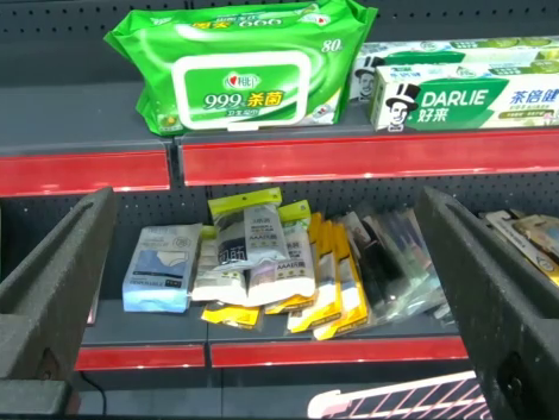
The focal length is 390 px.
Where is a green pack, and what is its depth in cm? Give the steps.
Position in the image: (542, 93)
Edge pixels: (492, 64), (494, 127)
Span in pixels = sqrt((494 - 492)^2 + (127 - 64)^2) = 63 px
Actual span ≈ 6.2 cm
Distance = focal length * actual span / span in pixels = 390 * 6.2 / 63 = 38.4 cm
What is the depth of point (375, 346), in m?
0.771
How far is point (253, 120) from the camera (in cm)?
37.5
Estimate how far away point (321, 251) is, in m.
0.829
